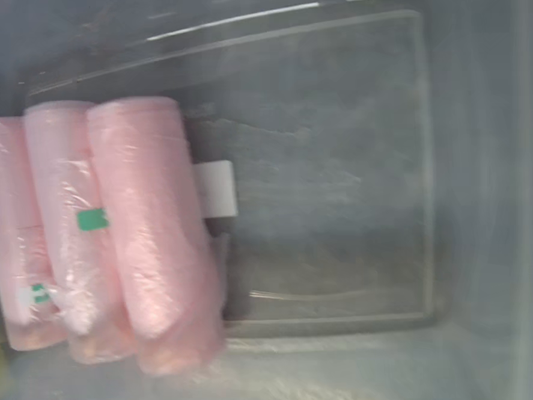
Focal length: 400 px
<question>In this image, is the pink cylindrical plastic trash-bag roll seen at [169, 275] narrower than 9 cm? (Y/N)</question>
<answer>Y</answer>
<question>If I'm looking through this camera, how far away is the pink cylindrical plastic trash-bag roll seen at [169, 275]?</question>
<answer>I'd estimate 21 cm.</answer>
